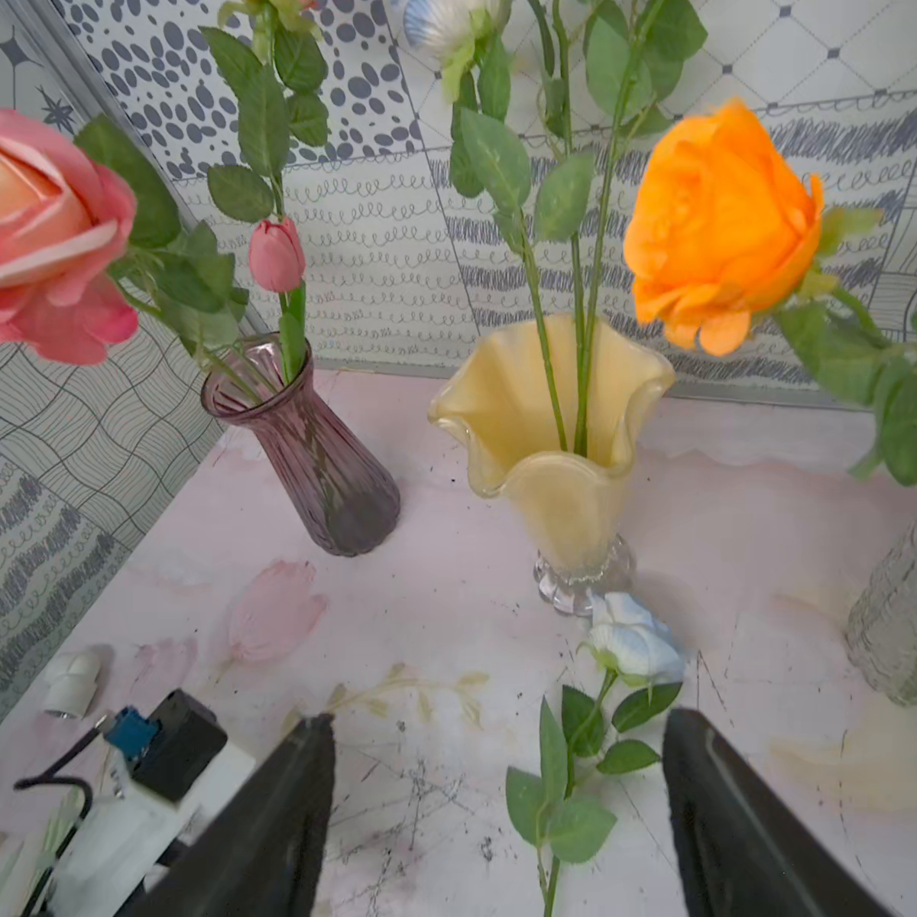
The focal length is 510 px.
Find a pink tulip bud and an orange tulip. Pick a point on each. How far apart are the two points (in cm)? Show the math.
Pink tulip bud: pixel (279, 262), depth ≈ 34.6 cm
Orange tulip: pixel (722, 240), depth ≈ 15.5 cm
Offset in the image plane ≈ 22.1 cm
Depth offset = 34.6 - 15.5 = 19.1 cm
Straight-line distance = sqrt(offset in the image plane^2 + depth offset^2) = sqrt(22.1^2 + 19.1^2) = 29.2 cm
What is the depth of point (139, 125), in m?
0.61
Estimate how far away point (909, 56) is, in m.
0.35
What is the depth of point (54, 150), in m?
0.15
